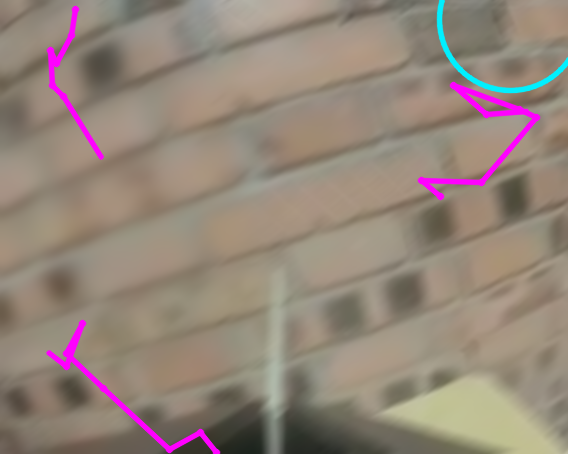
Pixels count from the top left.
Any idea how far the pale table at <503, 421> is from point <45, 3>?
622 millimeters
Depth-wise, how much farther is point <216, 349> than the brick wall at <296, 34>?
43 millimeters
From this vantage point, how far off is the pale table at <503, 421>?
255 millimeters
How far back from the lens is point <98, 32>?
249 millimeters
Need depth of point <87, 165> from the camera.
270 millimeters
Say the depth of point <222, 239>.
290 millimeters
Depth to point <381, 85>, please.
277 millimeters
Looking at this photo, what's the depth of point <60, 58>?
250 millimeters
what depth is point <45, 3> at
238 millimeters
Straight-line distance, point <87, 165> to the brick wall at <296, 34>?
225 millimeters
